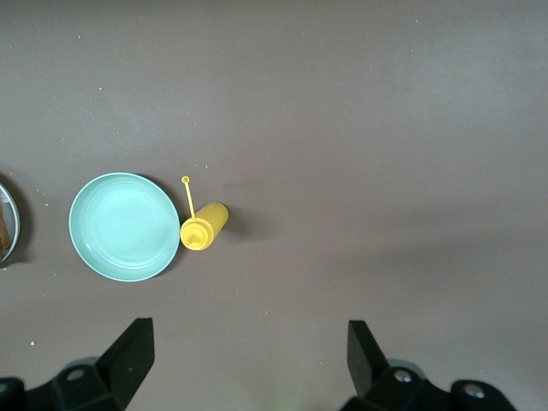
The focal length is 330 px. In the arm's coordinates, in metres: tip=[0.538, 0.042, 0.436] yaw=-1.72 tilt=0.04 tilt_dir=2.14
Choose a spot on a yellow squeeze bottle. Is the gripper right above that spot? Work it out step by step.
Yellow squeeze bottle: pixel (205, 229)
Spot straight below the gripper: (274, 206)
Offset right in the image ≈ -0.093 m
Offset up in the image ≈ -0.012 m
Image right, in the arm's axes = (cos(yaw), sin(yaw)) = (cos(-1.72), sin(-1.72)) = (-0.149, -0.989)
Image up, in the arm's axes = (-sin(yaw), cos(yaw)) = (0.989, -0.149)
Move = offset right × image right + offset up × image up = -0.093 × (-0.149, -0.989) + (-0.012) × (0.989, -0.149) = (0.002, 0.094) m
Goal = tip + move = (0.538, 0.042) + (0.002, 0.094) = (0.540, 0.136) m
Length of the move = √(0.002² + 0.094²) = 0.094 m
Lined up (within 0.02 m)? 0.094 ≥ 0.02, so no
